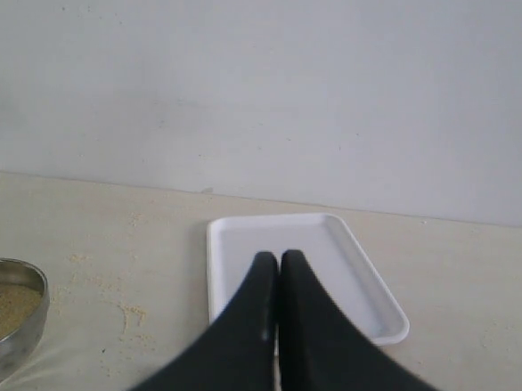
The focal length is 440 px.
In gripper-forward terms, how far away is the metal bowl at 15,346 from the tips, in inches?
6.6 in

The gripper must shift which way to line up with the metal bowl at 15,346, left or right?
left

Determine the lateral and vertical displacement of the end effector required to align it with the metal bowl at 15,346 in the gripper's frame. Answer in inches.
left by 7.9 in; down by 6.9 in

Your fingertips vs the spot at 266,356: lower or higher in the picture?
higher

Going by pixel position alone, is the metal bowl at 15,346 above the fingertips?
no

